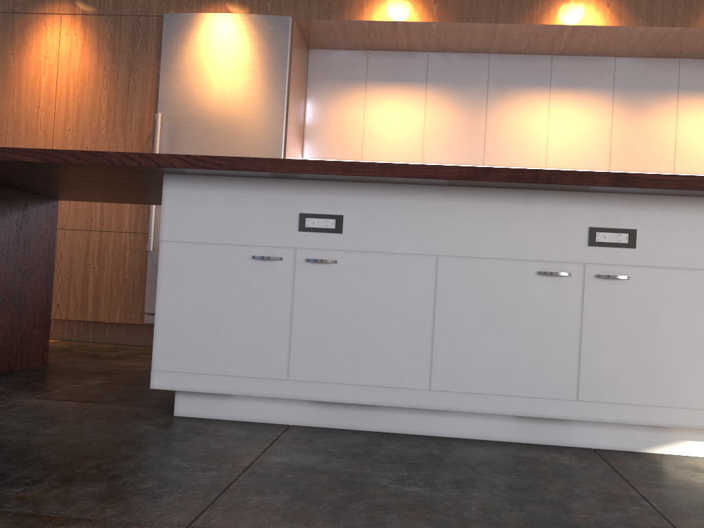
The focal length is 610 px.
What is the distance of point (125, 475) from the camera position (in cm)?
160

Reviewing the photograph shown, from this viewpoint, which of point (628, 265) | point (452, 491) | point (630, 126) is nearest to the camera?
point (452, 491)

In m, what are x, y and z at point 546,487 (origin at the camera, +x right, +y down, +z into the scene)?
(0.47, 0.59, 1.70)

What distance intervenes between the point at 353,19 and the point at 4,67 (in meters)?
2.65

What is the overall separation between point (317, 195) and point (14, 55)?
146 inches

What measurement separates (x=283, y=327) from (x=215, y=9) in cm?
321

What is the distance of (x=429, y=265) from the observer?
7.17 ft

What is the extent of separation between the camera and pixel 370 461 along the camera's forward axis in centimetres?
186

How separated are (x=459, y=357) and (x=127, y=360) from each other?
7.79 ft

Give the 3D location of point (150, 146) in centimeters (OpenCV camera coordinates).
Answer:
(-167, -96, 448)

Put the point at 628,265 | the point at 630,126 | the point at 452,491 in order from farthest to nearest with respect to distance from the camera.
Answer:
the point at 630,126 > the point at 628,265 > the point at 452,491

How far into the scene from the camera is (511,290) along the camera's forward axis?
2161 mm

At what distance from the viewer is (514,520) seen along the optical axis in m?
1.44

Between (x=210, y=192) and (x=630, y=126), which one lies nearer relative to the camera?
(x=210, y=192)

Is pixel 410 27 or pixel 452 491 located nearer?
pixel 452 491

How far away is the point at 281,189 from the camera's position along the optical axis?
2.24m

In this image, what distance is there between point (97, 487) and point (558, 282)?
1559 millimetres

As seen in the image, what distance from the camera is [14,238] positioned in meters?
3.04

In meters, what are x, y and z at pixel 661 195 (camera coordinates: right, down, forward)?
(0.99, -0.29, 2.13)

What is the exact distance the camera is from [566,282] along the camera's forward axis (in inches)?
84.5

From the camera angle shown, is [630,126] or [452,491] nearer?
[452,491]

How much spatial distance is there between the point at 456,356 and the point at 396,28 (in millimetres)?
3123

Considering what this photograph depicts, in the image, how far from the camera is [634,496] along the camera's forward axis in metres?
1.67
